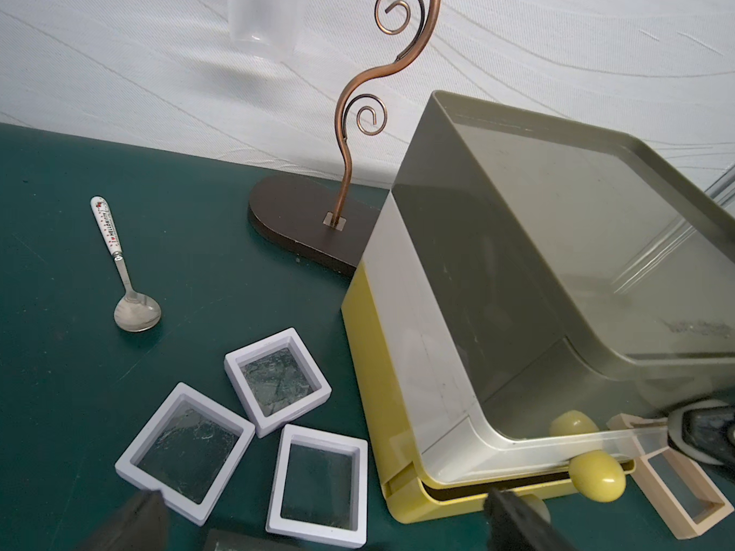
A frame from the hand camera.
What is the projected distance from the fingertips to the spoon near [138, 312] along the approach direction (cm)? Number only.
21.4

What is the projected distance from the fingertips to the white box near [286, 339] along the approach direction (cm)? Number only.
22.1

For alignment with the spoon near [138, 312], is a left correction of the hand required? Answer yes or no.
yes

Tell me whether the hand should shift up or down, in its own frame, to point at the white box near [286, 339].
down

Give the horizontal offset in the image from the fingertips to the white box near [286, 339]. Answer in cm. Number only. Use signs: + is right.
-3.7

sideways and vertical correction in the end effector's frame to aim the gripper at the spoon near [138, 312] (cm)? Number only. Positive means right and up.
-16.0, -5.4

